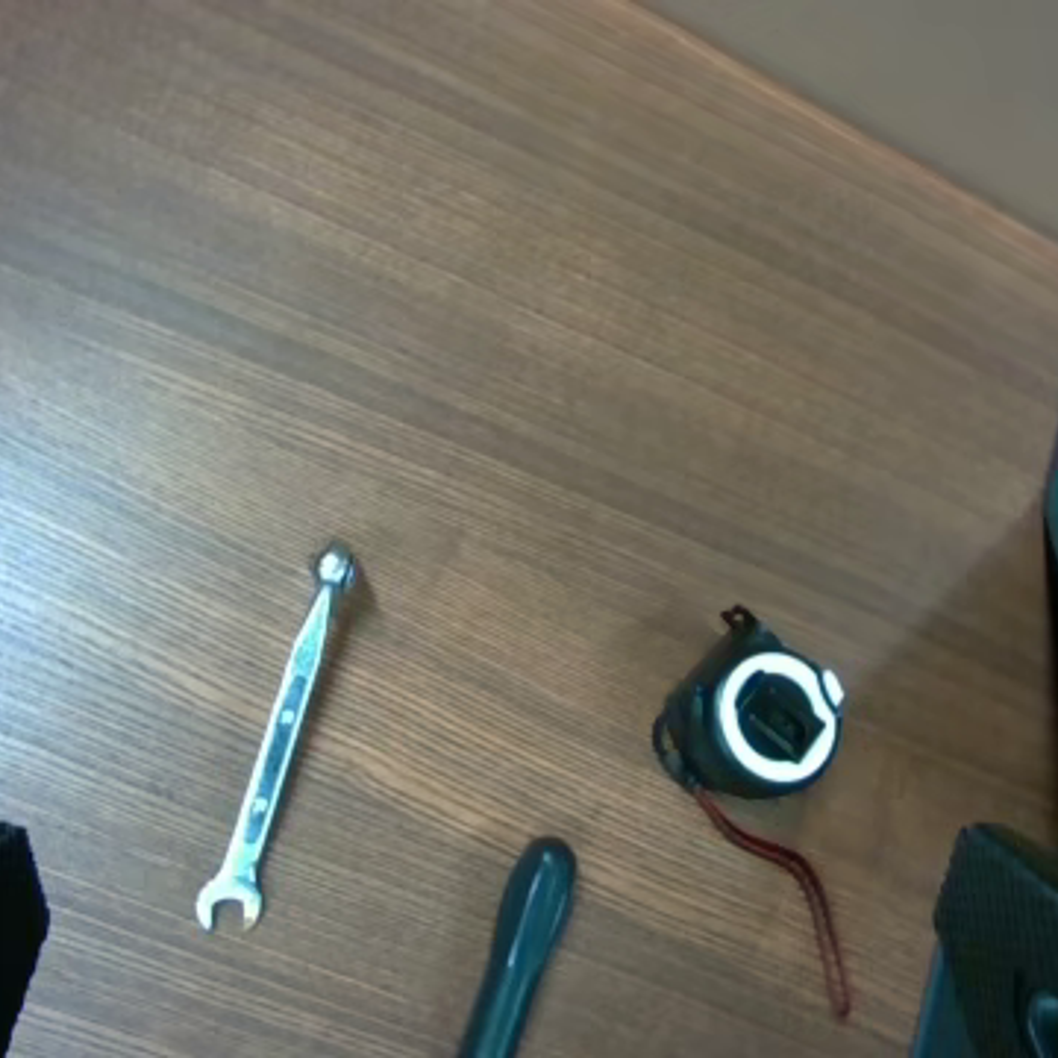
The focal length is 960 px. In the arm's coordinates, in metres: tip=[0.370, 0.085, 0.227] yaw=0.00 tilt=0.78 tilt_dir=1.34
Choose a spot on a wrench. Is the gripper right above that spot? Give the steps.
Wrench: pixel (233, 886)
Going straight down, the gripper lands at: (329, 836)
Error right in the picture ≈ -0.030 m
Error up in the picture ≈ -0.016 m
Picture right, in the arm's axes = (cos(yaw), sin(yaw)) = (cos(0.00), sin(0.00)) = (1.000, 0.000)
Picture up, in the arm's axes = (-sin(yaw), cos(yaw)) = (0.000, 1.000)
Move = error right × picture right + error up × picture up = -0.030 × (1.000, 0.000) + (-0.016) × (0.000, 1.000) = (-0.030, -0.016) m
Target = tip + move = (0.370, 0.085) + (-0.030, -0.016) = (0.340, 0.069) m
Length of the move = √((-0.030)² + (-0.016)²) = 0.034 m
Lined up (within 0.02 m)? 0.034 ≥ 0.02, so no
